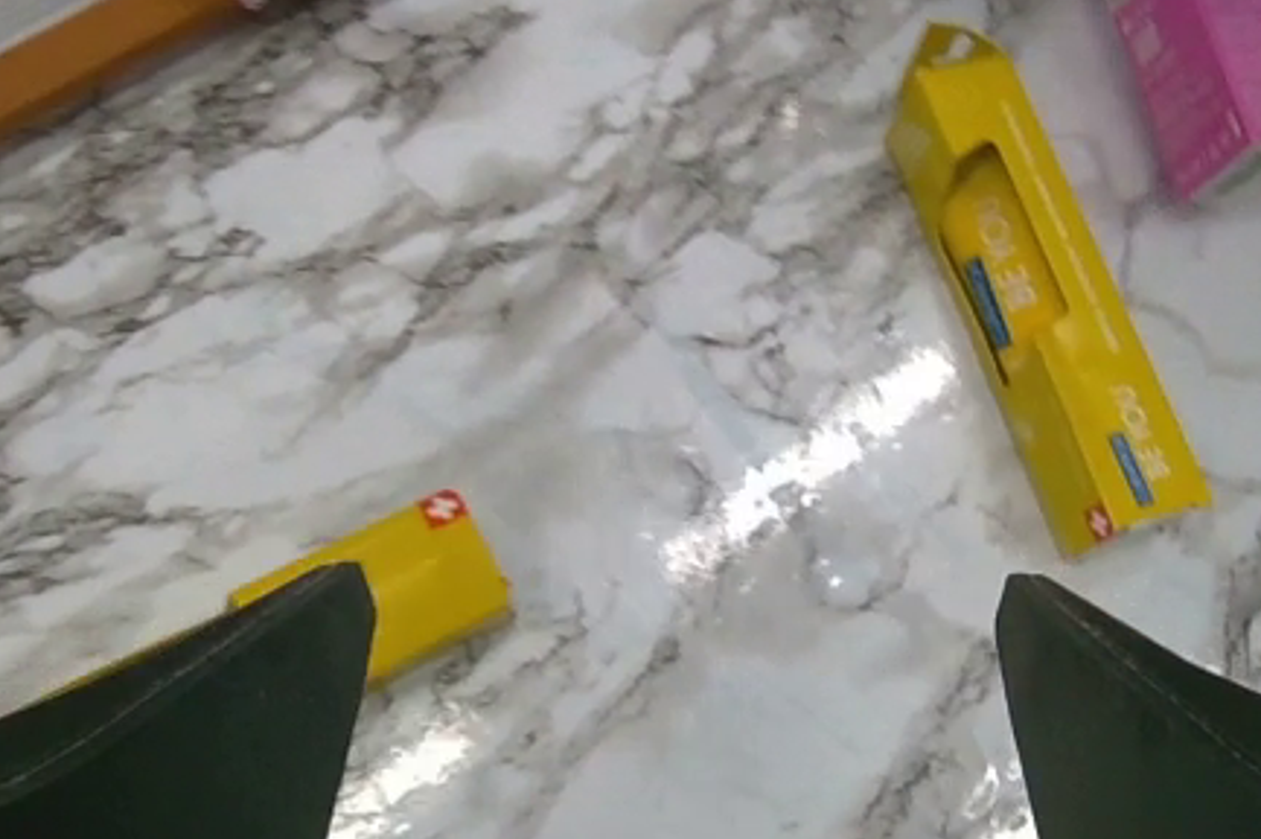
Given the pink carton located at (x=1236, y=109), is the yellow carton located at (x=1070, y=371) down or up from it in the picture?

Down.

Considering the gripper fingers open to 1.9 centimetres, is the yellow carton located at (x=1070, y=371) too wide to fit between them? Yes or no?

Yes.

Would the yellow carton located at (x=1070, y=371) have to shift to the right or to the left to be centred horizontally in the shot?

Left.

Does the pink carton located at (x=1236, y=109) need moving right or left to be centred horizontally in the frame?

Left.

